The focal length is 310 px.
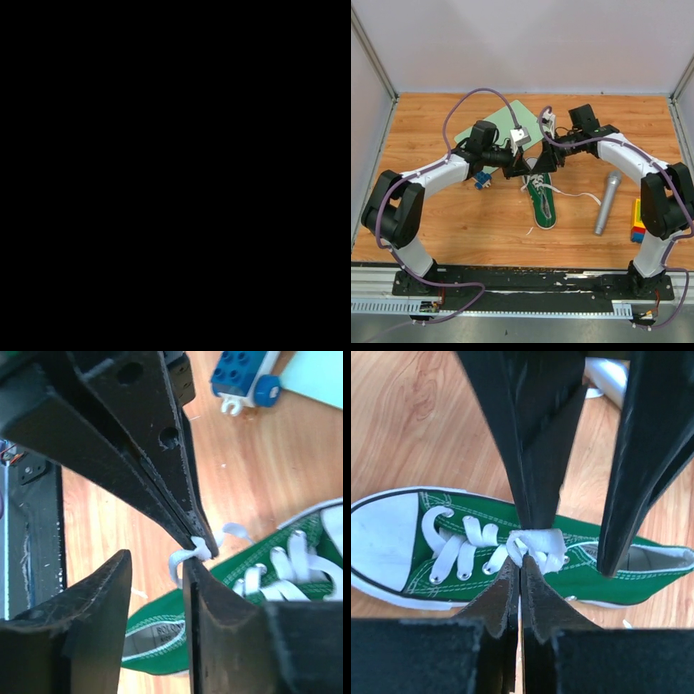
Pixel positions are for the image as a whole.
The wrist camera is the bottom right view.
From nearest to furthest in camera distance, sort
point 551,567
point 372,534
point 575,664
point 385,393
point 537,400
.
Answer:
point 575,664 → point 537,400 → point 551,567 → point 372,534 → point 385,393

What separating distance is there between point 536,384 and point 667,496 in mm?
285

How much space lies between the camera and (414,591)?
0.21 meters

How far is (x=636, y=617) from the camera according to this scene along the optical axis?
28.5 centimetres

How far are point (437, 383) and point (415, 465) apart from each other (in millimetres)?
88

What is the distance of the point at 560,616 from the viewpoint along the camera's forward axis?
3.20 inches

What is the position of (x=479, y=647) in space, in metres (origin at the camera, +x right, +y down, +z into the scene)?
(-0.005, 0.014, 0.033)

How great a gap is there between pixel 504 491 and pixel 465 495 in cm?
5.0

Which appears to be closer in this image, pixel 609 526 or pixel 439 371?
pixel 609 526

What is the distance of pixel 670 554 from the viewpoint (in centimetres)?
22.9

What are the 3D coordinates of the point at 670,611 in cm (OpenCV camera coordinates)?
(14.3, 8.6, 29.5)

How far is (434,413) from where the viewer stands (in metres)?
0.28

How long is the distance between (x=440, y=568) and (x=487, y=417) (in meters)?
0.14

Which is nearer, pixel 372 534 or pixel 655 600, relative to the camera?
pixel 372 534

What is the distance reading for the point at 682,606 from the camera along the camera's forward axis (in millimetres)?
300

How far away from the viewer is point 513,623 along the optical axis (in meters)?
0.08

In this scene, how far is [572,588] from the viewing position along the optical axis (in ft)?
0.74

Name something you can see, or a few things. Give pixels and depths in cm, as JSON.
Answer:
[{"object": "green shoe", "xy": [576, 569], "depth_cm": 22.1}]
